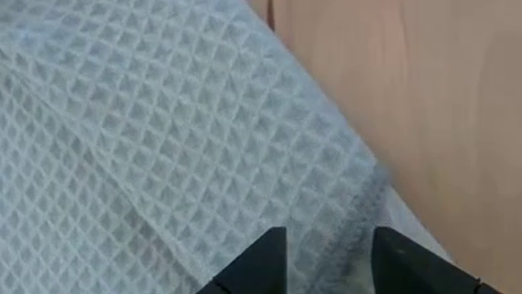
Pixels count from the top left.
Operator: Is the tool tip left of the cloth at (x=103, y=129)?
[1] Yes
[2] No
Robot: 2
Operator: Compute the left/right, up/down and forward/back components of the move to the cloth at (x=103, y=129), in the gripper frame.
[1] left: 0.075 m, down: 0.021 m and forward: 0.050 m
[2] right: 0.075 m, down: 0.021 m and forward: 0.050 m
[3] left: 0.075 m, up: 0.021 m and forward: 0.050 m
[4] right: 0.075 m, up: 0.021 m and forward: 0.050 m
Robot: 3
